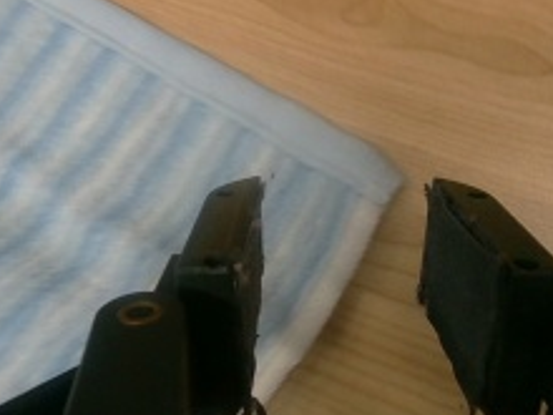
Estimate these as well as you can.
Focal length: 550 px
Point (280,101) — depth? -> 0.161 metres
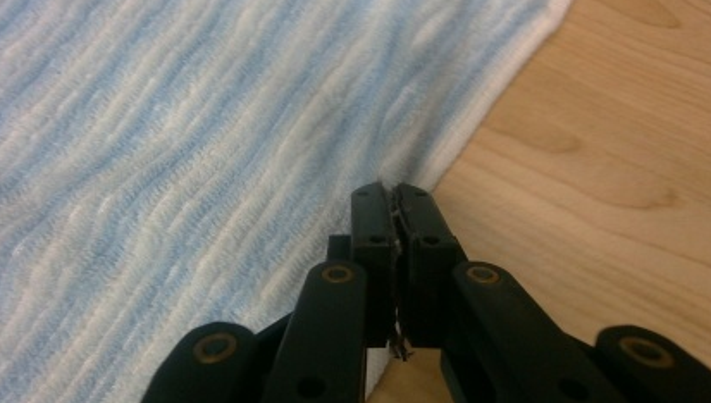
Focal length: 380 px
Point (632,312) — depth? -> 0.113 metres
